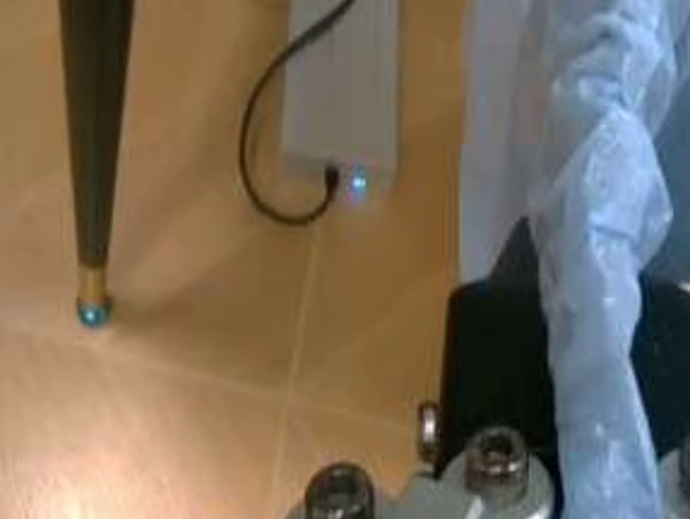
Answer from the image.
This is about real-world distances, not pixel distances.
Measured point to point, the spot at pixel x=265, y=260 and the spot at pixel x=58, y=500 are 27 centimeters apart.
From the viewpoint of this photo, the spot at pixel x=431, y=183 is 95 centimeters away.
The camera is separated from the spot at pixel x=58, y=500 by 80 centimeters.
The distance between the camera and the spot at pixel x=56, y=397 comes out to 82 centimeters.
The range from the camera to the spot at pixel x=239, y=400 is 85 centimeters.
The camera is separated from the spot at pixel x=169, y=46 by 95 centimeters.
